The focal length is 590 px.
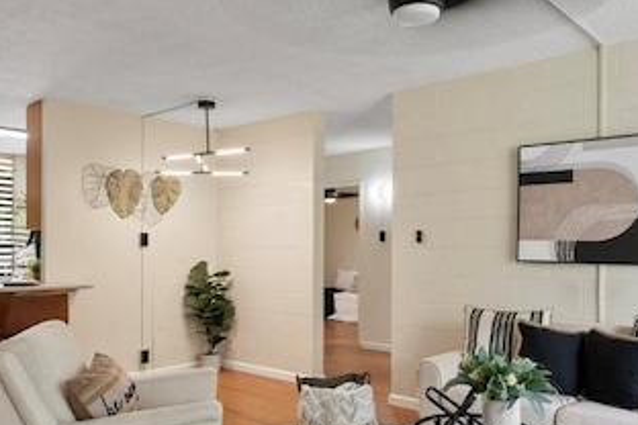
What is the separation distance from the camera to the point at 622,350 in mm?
2968

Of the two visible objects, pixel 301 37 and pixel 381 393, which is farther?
pixel 381 393

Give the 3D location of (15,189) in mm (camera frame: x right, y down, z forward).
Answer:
(-3893, -288, 7637)

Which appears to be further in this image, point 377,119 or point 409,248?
point 377,119

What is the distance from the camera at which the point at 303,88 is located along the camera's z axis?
15.3ft

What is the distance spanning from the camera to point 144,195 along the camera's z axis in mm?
5685

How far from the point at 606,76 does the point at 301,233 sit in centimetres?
282

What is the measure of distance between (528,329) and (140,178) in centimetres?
380

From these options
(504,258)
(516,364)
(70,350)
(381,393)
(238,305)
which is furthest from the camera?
(238,305)

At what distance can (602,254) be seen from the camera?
3601 millimetres

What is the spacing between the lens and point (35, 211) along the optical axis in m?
5.06

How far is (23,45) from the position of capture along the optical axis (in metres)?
3.65

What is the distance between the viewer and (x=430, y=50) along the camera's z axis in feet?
12.4

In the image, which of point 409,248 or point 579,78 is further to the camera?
point 409,248

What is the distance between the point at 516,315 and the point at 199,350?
3495 mm

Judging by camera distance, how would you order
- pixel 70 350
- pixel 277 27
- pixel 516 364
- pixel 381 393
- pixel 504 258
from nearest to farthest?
pixel 516 364 < pixel 70 350 < pixel 277 27 < pixel 504 258 < pixel 381 393

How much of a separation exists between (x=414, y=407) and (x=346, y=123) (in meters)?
2.85

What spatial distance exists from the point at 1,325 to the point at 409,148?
3478mm

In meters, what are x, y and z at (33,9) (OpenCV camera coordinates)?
(-1.47, -1.05, 3.11)

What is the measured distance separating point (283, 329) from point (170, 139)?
2.18 meters

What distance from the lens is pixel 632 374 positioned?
2.90 meters

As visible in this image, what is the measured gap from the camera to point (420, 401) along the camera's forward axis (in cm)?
345

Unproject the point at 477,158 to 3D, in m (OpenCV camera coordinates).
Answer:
(1.13, -0.38, 4.25)
